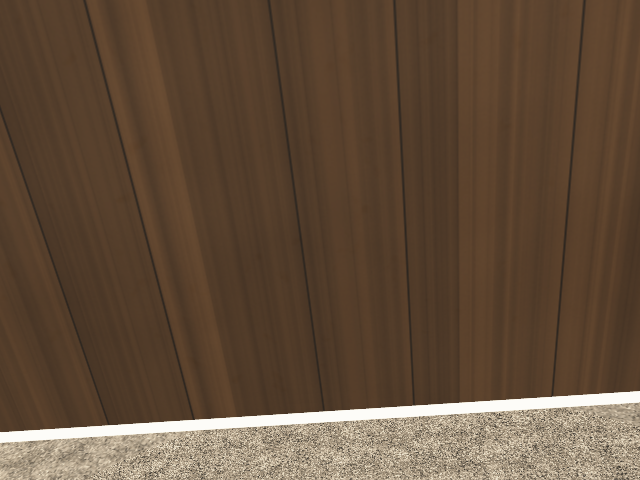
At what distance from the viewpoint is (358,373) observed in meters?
1.40

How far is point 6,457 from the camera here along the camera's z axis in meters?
2.74

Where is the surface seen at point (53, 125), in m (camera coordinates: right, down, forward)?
(-0.572, -0.246, 1.156)

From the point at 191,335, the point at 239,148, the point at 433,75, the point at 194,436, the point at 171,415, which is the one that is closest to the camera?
the point at 433,75

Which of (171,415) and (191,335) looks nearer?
(191,335)

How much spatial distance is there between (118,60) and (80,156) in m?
0.23

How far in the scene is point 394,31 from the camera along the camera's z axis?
1.06m

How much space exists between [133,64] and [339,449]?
203.5 centimetres

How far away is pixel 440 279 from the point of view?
1.28 m

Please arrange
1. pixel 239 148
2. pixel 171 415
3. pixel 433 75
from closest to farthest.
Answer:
pixel 433 75 < pixel 239 148 < pixel 171 415

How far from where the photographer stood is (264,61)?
3.575 ft

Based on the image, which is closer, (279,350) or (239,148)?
(239,148)

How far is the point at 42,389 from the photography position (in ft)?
4.76

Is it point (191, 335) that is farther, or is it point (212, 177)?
point (191, 335)

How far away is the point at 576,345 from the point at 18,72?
1.42 metres

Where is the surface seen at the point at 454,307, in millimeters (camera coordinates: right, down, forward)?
(327, 164, 1309)

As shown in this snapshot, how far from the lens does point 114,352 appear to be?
1.39 metres

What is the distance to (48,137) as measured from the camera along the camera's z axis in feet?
3.83

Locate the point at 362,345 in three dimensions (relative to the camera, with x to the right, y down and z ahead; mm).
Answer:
(107, 267, 1362)

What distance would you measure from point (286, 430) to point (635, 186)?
2052mm

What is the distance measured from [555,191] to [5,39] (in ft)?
3.91

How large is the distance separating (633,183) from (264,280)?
852 millimetres

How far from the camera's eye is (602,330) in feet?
4.34
